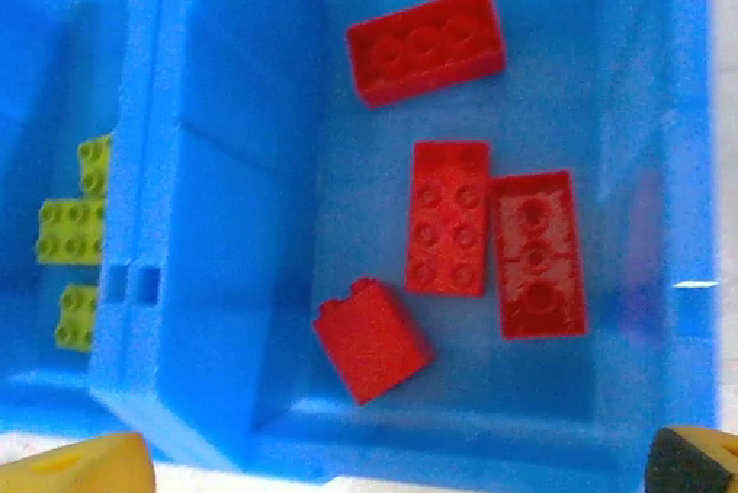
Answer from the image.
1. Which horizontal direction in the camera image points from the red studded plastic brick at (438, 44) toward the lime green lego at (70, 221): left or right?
left
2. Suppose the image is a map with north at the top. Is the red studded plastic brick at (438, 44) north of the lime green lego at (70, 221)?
yes
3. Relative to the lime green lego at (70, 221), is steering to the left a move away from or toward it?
toward
